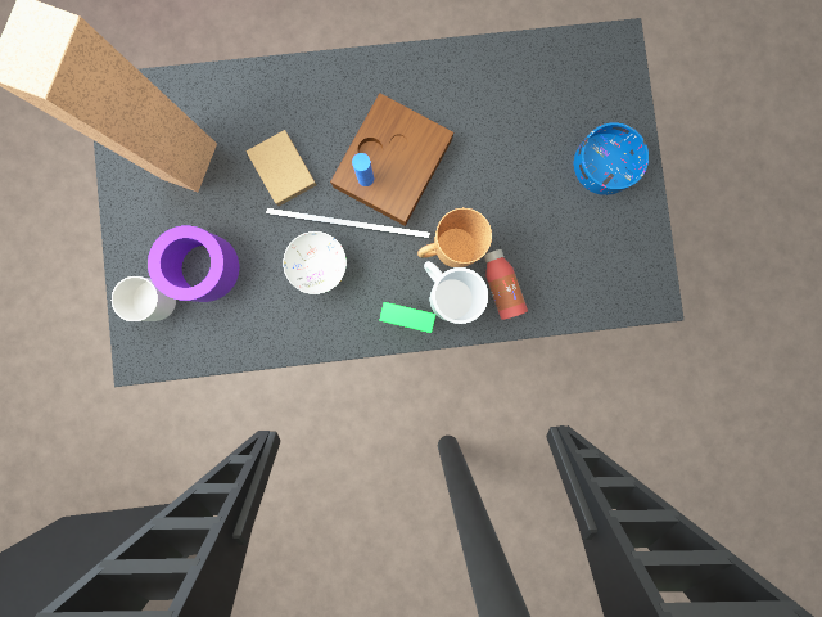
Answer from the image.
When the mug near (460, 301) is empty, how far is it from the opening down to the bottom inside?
3.2 inches
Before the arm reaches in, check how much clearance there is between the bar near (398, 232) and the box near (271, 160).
0.3 inches
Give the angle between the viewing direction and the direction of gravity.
2 degrees
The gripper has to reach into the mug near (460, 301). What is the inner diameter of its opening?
2.8 inches
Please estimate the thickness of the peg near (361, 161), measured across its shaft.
1.0 inches
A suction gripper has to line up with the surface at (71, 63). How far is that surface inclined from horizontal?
90 degrees
